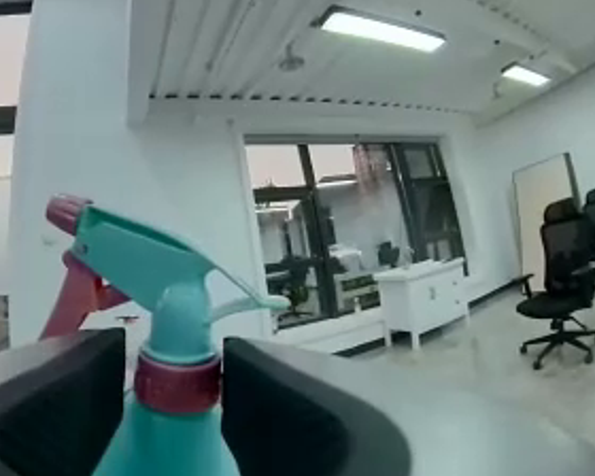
[request] Compare the depth of the spot at pixel (351,228) and the spot at pixel (304,45). Which is farther? Tell me briefly.
[reply] The spot at pixel (351,228), by depth.
[request] Not the pixel distance, the real one: how far is the spot at pixel (304,45) from the spot at pixel (158,107)? (Unit: feet) Tell me briefly.
[reply] Roughly 4.9 ft in a straight line.
[request] how far the spot at pixel (368,264) from the spot at pixel (83,117)
(Unit: feet) Tell me briefly.
[reply] Best guess: 11.7 ft.
[request] Which is farther from the spot the photo was taken from, the spot at pixel (158,107) or the spot at pixel (449,290)? Tell me briefly.
[reply] The farther one is the spot at pixel (449,290).
[request] Compute the depth of the spot at pixel (368,264) in camera coordinates. (Unit: feet) Tell me briefly.
[reply] 13.4 ft, roughly.
[request] the camera and the spot at pixel (317,334) less than 6 ft apart? (yes/no)
[reply] no
[request] From the camera, how far is the spot at pixel (83,117)? (Unit: feet) Tell me briefly.
[reply] The camera is 7.7 ft from the spot at pixel (83,117).
[request] how far between the spot at pixel (351,228) and the spot at pixel (449,290)
(Unit: feet) Tell me briefly.
[reply] About 4.1 ft, straight-line.
